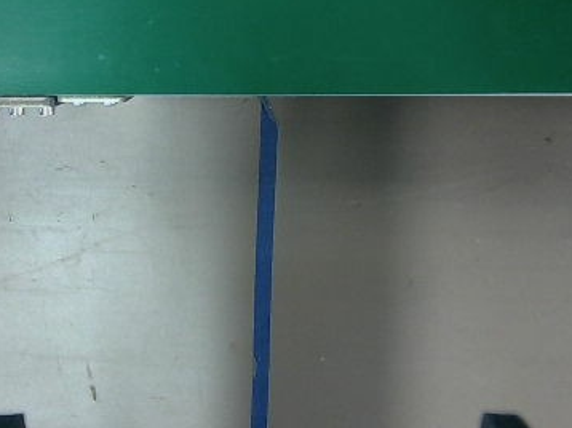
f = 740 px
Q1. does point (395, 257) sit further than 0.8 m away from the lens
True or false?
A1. False.

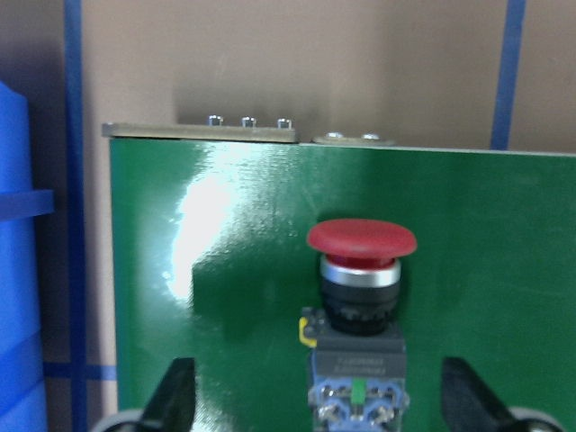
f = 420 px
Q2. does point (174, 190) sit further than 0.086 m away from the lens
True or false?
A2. True.

